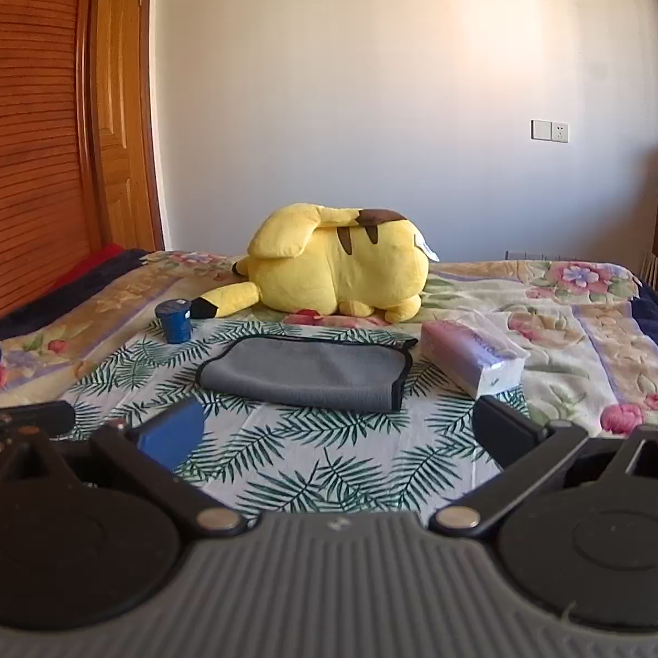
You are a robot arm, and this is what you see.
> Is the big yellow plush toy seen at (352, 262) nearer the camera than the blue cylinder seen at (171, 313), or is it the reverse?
The blue cylinder is closer to the camera.
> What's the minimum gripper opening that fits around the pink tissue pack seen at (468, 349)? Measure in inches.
roughly 4 in
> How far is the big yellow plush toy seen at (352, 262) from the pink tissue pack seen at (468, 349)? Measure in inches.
Close to 14 in.
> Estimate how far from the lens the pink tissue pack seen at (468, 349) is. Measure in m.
Maybe 0.55 m.
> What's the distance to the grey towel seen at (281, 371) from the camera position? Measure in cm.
About 60 cm.
